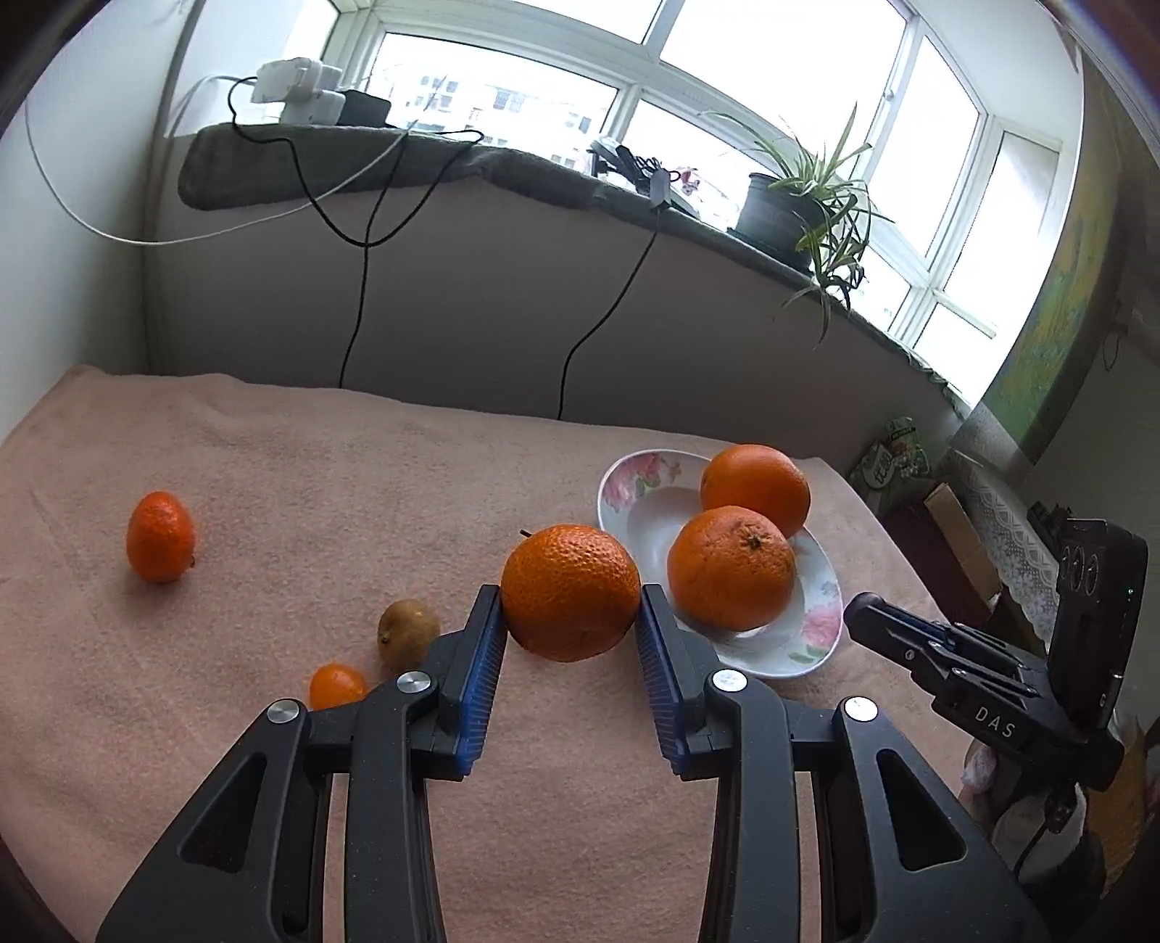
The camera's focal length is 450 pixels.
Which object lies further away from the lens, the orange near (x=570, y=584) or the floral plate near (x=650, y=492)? the floral plate
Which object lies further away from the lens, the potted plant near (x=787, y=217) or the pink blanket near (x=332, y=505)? the potted plant
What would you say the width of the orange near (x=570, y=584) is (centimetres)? Around 3.5 cm, I'd say.
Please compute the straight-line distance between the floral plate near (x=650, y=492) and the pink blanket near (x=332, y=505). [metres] Around 0.197 m.
